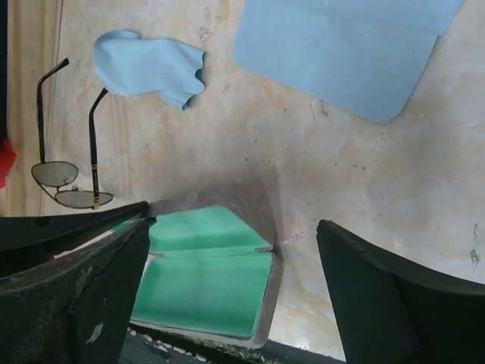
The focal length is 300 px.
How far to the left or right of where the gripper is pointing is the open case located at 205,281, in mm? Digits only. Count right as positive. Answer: -28
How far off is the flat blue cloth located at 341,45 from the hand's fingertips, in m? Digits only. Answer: 0.131
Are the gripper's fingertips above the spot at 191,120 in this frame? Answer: no
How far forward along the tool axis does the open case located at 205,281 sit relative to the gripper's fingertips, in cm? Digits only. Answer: 2.0
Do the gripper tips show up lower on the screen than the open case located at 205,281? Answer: no
